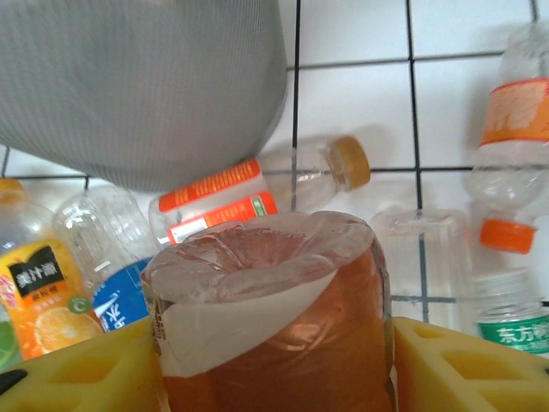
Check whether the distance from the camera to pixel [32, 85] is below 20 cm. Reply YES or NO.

YES

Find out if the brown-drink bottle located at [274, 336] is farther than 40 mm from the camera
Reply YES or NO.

YES

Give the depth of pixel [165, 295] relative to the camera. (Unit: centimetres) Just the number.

6.3

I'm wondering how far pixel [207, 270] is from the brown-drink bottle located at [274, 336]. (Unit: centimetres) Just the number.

2.2

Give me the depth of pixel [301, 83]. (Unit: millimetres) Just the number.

305

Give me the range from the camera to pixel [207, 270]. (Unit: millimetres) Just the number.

72

